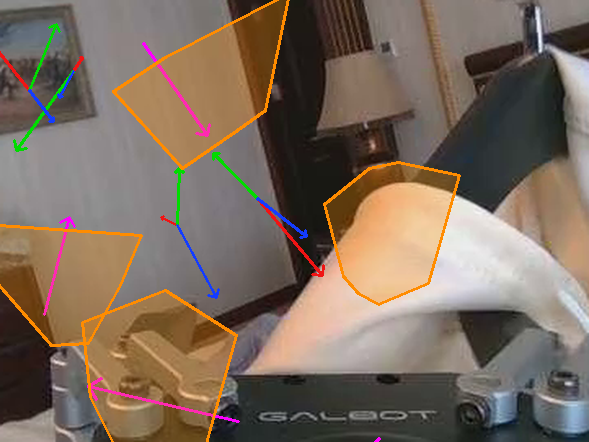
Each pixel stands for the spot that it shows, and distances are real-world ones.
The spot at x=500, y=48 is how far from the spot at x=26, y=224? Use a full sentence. The segment joining the spot at x=26, y=224 and the spot at x=500, y=48 has a length of 7.8 ft.
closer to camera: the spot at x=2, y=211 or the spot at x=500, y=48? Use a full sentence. Of the spot at x=2, y=211 and the spot at x=500, y=48, the lower depth value goes to the spot at x=500, y=48.
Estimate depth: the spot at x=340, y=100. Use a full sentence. In camera coordinates, the spot at x=340, y=100 has a depth of 8.9 ft.
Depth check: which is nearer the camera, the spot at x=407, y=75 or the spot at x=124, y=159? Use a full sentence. Comparing how far the spot at x=407, y=75 and the spot at x=124, y=159 are from the camera, the nearer is the spot at x=407, y=75.
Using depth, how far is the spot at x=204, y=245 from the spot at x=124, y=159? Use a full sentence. As the crow flies, the spot at x=204, y=245 to the spot at x=124, y=159 is 2.3 ft.
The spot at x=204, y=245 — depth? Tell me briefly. The spot at x=204, y=245 sits 12.4 ft from the camera.
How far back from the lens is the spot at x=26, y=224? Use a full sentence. The spot at x=26, y=224 appears at a camera distance of 10.6 ft.
